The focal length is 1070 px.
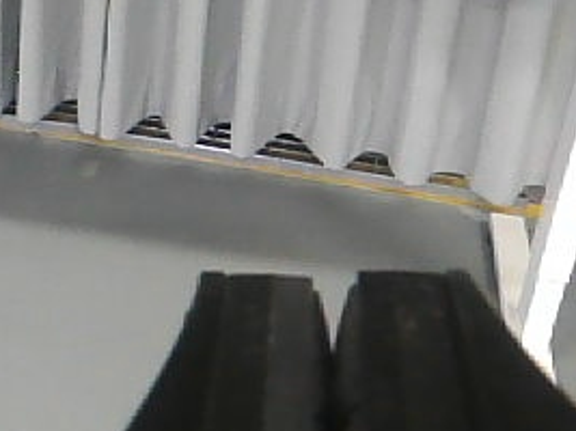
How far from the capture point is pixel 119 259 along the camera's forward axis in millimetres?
1722

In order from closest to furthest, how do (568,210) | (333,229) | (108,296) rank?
(568,210) < (108,296) < (333,229)

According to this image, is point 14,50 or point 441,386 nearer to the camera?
point 441,386

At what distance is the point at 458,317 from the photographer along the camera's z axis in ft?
0.348

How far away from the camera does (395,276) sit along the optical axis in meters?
0.115

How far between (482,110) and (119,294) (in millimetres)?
734

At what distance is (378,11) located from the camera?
182.8 cm

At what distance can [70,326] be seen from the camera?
5.188 ft

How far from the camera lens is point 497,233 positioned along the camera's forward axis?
1889 millimetres

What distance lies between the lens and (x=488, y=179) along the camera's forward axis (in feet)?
6.438

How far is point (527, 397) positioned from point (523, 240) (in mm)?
1819

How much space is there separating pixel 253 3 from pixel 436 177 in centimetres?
49.7

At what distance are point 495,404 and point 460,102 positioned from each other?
1866 mm

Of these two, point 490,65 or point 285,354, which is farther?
point 490,65

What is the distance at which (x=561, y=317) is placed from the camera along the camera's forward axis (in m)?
1.759

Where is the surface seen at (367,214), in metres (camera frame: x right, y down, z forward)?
(0.143, -0.002, 1.920)

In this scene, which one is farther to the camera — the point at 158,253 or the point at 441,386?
the point at 158,253

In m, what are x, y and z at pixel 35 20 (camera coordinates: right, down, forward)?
(-0.439, -0.340, 1.852)

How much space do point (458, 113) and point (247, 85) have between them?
0.391 meters

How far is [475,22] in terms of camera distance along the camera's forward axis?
182.9 centimetres

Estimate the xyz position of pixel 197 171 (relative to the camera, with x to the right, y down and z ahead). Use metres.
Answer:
(-0.165, -0.081, 1.962)

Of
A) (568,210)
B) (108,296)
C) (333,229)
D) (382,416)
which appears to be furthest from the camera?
(333,229)

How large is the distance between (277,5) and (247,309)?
1757mm
